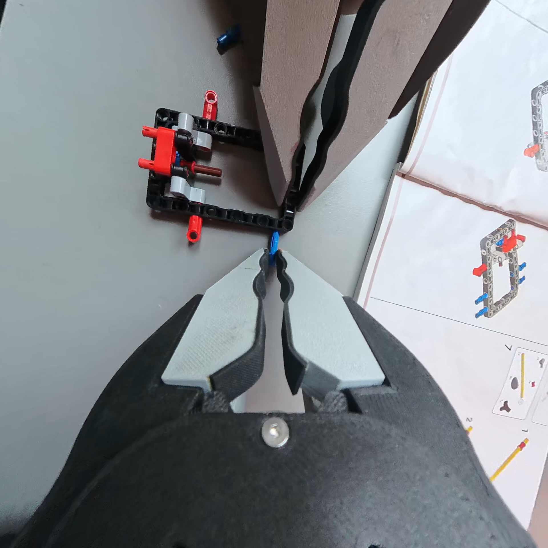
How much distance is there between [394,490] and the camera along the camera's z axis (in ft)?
0.138

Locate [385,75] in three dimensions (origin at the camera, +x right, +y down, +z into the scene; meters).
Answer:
(0.045, -0.081, 0.094)

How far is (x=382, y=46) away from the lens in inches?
3.42

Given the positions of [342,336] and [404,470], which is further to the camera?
[342,336]

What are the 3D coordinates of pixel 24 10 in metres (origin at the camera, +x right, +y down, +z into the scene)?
(-0.137, -0.145, 0.127)

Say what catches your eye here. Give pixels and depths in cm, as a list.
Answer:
- loose dark blue pin (228, 35): 13.5 cm
- table (74, 267): 14.1 cm

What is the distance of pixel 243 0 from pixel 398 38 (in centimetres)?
5.7

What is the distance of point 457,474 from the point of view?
0.155 feet

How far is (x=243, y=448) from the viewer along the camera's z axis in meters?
0.047

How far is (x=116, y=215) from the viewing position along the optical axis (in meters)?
0.141

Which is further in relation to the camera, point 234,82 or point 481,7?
point 234,82

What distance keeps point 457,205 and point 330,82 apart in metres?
0.118

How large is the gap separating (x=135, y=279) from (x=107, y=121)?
9.5cm

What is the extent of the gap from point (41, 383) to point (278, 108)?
8.21 inches

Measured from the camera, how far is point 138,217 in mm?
143

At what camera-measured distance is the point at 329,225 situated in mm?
157

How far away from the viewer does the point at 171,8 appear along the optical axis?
135 millimetres

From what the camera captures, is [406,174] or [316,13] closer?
[316,13]
